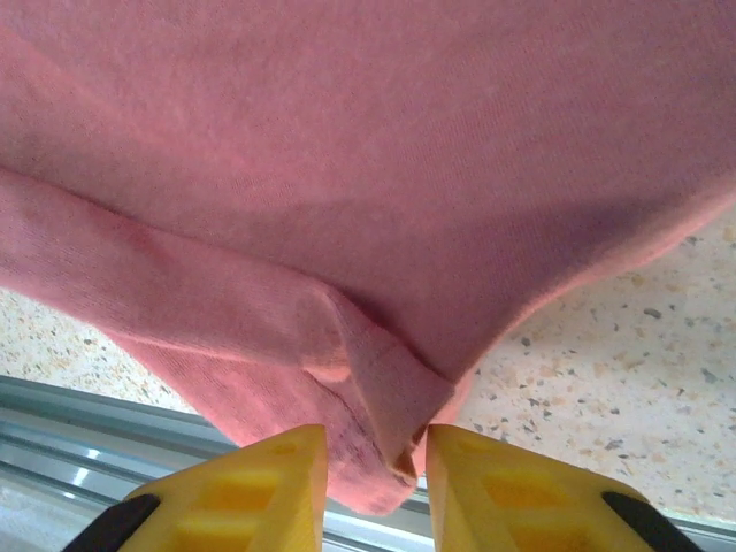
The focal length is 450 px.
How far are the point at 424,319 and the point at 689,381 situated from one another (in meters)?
0.061

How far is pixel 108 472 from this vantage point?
24.1 cm

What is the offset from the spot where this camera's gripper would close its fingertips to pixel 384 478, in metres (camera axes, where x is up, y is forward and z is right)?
(-0.021, 0.033, 0.003)

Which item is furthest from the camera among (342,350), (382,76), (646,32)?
(342,350)

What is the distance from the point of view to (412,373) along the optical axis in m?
0.113

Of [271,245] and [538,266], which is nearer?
[538,266]

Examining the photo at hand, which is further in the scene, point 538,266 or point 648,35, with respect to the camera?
point 538,266

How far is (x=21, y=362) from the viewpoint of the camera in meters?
0.227

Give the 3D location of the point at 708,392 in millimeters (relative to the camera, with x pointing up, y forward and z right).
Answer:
(-25, 98, 75)

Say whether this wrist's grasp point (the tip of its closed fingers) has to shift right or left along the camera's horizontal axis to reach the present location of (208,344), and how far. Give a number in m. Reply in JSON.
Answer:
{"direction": "left", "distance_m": 0.048}

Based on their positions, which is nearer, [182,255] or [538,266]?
[538,266]

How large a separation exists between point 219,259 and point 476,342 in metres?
0.076

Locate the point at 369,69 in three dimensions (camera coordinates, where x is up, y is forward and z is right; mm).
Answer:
(46, 98, 0)

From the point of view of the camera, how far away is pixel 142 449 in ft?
0.703

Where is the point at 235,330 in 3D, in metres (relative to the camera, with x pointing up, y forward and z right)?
(-0.014, 0.127, -0.038)

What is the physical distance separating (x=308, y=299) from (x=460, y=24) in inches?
2.86

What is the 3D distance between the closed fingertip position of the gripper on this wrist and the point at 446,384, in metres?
0.030

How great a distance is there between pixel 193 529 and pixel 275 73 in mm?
95

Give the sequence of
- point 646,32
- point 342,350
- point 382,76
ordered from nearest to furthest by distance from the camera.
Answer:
point 646,32 < point 382,76 < point 342,350

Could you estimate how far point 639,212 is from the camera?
88 millimetres

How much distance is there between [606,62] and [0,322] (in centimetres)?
26.8

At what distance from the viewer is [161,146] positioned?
0.127 metres

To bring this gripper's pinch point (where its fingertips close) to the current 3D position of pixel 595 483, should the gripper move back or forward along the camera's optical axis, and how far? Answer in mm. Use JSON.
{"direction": "back", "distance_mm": 27}

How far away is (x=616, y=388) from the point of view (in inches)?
4.19

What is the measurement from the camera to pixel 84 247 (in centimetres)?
13.4

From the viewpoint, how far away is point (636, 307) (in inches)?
3.80
